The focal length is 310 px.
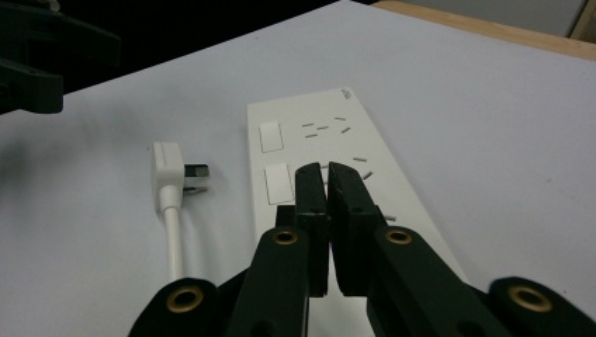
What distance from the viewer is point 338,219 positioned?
3.15 inches

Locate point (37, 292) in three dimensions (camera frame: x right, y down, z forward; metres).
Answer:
(-0.143, 0.068, 0.166)

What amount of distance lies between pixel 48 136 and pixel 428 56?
37.8 centimetres

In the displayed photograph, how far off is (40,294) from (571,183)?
310 mm

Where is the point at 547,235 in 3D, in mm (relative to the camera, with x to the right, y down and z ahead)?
(130, 35, 158)

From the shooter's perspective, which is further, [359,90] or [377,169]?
[359,90]

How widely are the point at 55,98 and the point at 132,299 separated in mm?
116

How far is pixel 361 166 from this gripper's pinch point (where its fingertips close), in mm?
70

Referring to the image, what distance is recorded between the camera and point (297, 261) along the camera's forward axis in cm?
6.1

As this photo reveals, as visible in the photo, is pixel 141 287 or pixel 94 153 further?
pixel 94 153

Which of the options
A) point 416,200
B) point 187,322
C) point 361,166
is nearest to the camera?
point 187,322

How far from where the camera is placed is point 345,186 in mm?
84

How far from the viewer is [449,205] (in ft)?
0.585

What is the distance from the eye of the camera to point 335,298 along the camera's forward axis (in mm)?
117

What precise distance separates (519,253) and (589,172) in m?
0.084

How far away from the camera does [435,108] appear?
0.248 metres

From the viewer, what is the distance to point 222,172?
0.726 feet

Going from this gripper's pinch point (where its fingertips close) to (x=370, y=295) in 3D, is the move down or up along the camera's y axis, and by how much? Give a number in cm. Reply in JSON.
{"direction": "down", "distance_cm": 2.3}

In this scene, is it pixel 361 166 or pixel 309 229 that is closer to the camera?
pixel 309 229

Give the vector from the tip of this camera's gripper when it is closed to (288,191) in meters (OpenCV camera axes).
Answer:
(-0.014, 0.006, 0.054)

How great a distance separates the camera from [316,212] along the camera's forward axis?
0.243 feet

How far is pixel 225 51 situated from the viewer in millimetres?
381

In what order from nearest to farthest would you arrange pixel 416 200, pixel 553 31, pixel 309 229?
pixel 309 229
pixel 416 200
pixel 553 31

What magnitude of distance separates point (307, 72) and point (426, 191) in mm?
186

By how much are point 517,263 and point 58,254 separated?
25.6 cm

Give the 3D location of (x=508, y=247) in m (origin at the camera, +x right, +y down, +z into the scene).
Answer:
(0.108, 0.041, 0.155)

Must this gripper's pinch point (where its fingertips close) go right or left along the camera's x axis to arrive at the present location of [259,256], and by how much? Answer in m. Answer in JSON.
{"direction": "left", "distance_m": 0.017}
